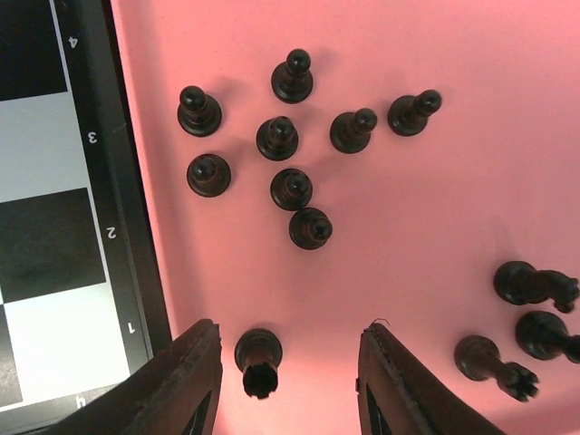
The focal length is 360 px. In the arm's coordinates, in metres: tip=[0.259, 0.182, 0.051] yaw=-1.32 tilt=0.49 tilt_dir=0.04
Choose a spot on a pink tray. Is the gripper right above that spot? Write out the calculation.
Pink tray: pixel (430, 208)
Going straight down, the gripper lands at: (283, 310)
Error right in the picture ≈ 0.058 m
Error up in the picture ≈ 0.039 m
Picture right, in the arm's axes = (cos(yaw), sin(yaw)) = (cos(-1.32), sin(-1.32)) = (0.248, -0.969)
Picture up, in the arm's axes = (-sin(yaw), cos(yaw)) = (0.969, 0.248)
Move = error right × picture right + error up × picture up = 0.058 × (0.248, -0.969) + 0.039 × (0.969, 0.248) = (0.052, -0.047) m
Target = tip + move = (0.259, 0.182) + (0.052, -0.047) = (0.311, 0.135) m
Distance to move = √(0.052² + (-0.047)²) = 0.070 m
Lined up (within 0.02 m)? 0.070 ≥ 0.02, so no
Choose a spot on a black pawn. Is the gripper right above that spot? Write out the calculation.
Black pawn: pixel (410, 112)
Going straight down, the gripper lands at: (283, 310)
Error right in the picture ≈ 0.044 m
Error up in the picture ≈ 0.072 m
Picture right, in the arm's axes = (cos(yaw), sin(yaw)) = (cos(-1.32), sin(-1.32)) = (0.248, -0.969)
Picture up, in the arm's axes = (-sin(yaw), cos(yaw)) = (0.969, 0.248)
Move = error right × picture right + error up × picture up = 0.044 × (0.248, -0.969) + 0.072 × (0.969, 0.248) = (0.081, -0.025) m
Target = tip + move = (0.259, 0.182) + (0.081, -0.025) = (0.340, 0.157) m
Distance to move = √(0.081² + (-0.025)²) = 0.085 m
Lined up (within 0.02 m)? 0.085 ≥ 0.02, so no
